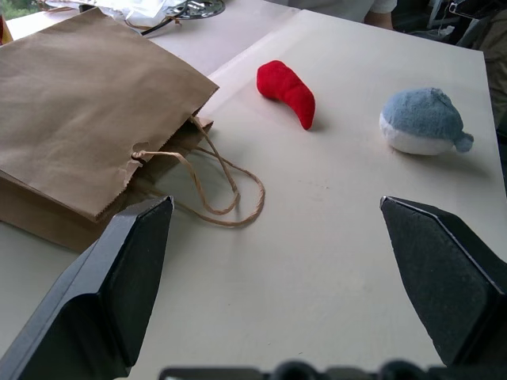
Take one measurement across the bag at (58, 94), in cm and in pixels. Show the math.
True size ≈ 16.6 cm
Edge pixels: (13, 41), (142, 192)
Apparent size = √((142 − 13)² + (192 − 41)²) = 199 px
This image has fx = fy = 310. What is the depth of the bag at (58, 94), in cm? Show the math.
Depth = focal length × true size ÷ apparent size = 310 × 16.6 ÷ 199 = 25.9 cm
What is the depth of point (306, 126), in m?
0.362
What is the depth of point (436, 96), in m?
0.305
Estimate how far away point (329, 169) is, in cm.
32.5
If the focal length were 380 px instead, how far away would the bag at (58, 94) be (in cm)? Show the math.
Depth = focal length × true size ÷ apparent size = 380 × 16.6 ÷ 199 = 31.7 cm
